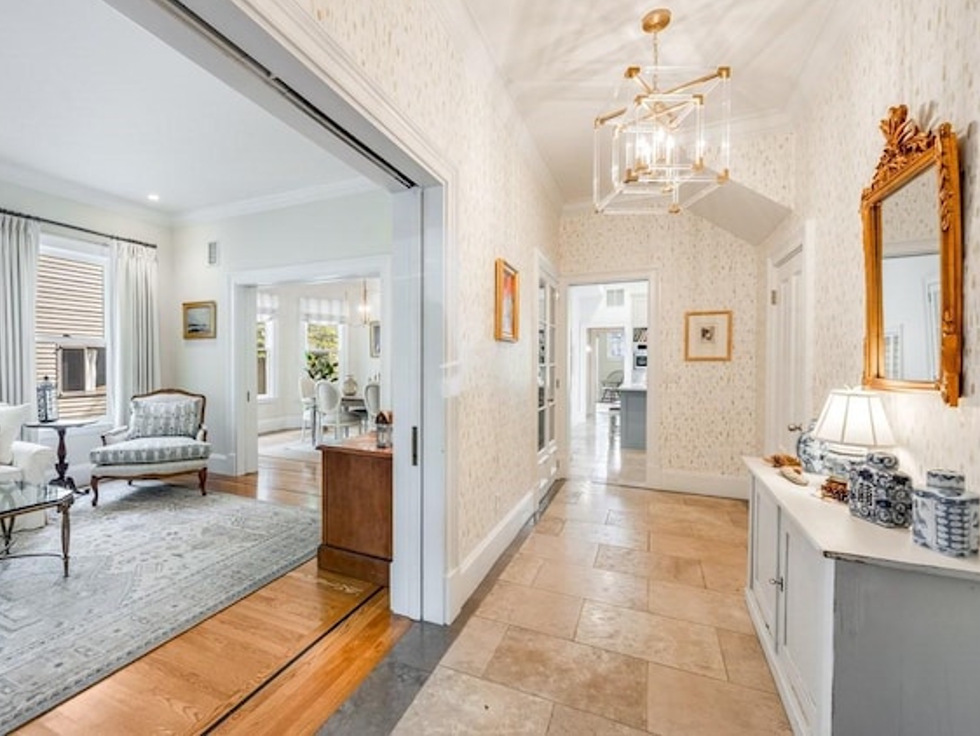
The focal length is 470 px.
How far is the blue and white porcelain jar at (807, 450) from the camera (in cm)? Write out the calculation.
Edges: (810, 421), (819, 474)
Real size ≈ 24.8 cm
Size in the image = √((819 - 810)² + (474 - 421)²) = 54 px
Distance = focal length · real size / size in the image = 470 · 24.8 / 54 = 215.9 cm
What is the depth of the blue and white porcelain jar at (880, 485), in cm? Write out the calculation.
Edges: (881, 452), (881, 526)
Real size ≈ 23.8 cm
Size in the image = 526 - 452 = 74 px
Distance = focal length · real size / size in the image = 470 · 23.8 / 74 = 151.2 cm
